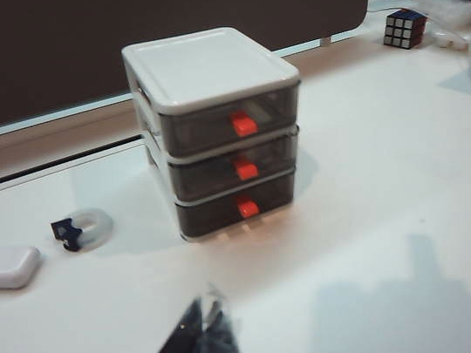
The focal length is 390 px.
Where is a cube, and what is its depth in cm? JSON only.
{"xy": [403, 27], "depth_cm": 80.5}
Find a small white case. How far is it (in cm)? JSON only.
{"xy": [6, 267], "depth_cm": 36.2}
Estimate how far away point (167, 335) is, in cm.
32.2
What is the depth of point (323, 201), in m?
0.447
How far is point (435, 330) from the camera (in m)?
0.314
